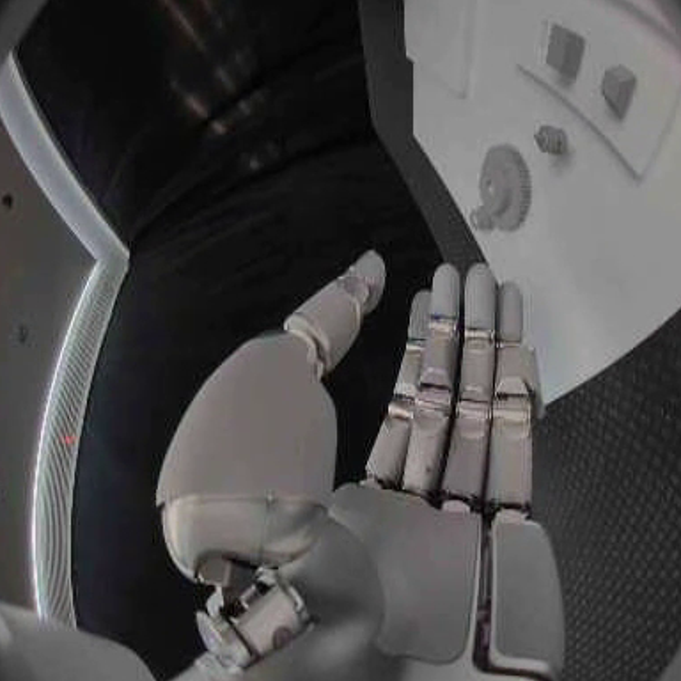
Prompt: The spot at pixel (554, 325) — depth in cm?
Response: Roughly 14.3 cm.

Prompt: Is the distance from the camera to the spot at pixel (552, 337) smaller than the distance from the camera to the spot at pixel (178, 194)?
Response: Yes.

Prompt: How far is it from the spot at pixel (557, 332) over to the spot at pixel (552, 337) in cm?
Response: Roughly 0.9 cm.

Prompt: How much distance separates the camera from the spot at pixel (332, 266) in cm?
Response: Roughly 88.6 cm.

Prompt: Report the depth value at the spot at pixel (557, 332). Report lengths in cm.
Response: Roughly 13.9 cm.

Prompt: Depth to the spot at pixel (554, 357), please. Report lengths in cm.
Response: Roughly 14.7 cm.

